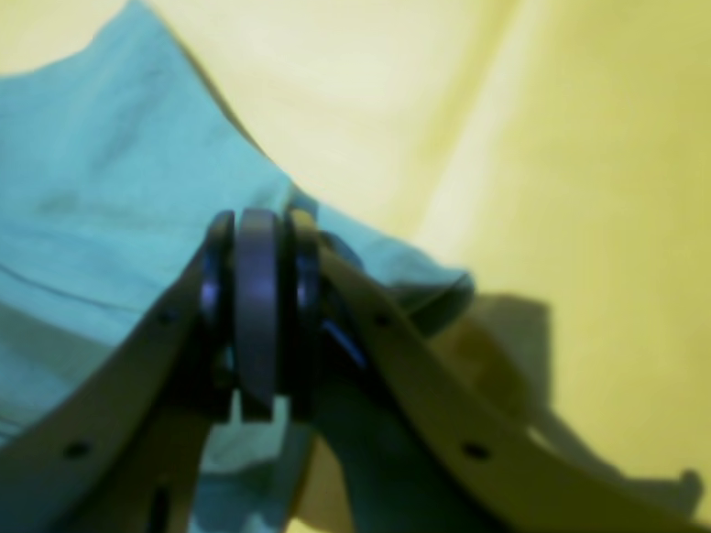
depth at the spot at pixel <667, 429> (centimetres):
17.9
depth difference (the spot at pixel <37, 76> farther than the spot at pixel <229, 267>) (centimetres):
6.6
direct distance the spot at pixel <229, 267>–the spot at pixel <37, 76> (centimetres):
12.7
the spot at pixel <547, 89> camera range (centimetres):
17.4
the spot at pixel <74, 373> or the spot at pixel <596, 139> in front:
spot at pixel <74, 373>
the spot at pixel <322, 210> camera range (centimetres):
16.6
